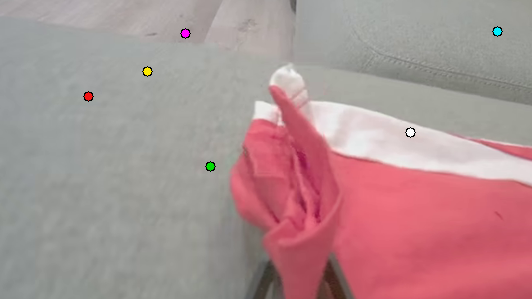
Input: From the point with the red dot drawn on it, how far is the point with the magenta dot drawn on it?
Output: distance from the point with the red dot drawn on it to the point with the magenta dot drawn on it is roughly 115 centimetres
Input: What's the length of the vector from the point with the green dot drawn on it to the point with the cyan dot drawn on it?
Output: In the real scene, the point with the green dot drawn on it and the point with the cyan dot drawn on it are separated by 53 centimetres, point to point.
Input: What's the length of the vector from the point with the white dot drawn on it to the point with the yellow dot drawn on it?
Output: The estimated distance from the point with the yellow dot drawn on it to the point with the white dot drawn on it is 16 centimetres.
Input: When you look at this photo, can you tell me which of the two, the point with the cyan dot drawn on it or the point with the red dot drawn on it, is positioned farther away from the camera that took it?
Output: Between the point with the cyan dot drawn on it and the point with the red dot drawn on it, the more distant from the lens is the point with the cyan dot drawn on it.
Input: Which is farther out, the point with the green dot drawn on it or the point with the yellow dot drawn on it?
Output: For the point with the green dot drawn on it versus the point with the yellow dot drawn on it, the deeper object is the point with the yellow dot drawn on it.
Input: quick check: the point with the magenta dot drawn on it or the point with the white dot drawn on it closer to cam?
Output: Of the point with the white dot drawn on it and the point with the magenta dot drawn on it, the one nearer the lens is the point with the white dot drawn on it.
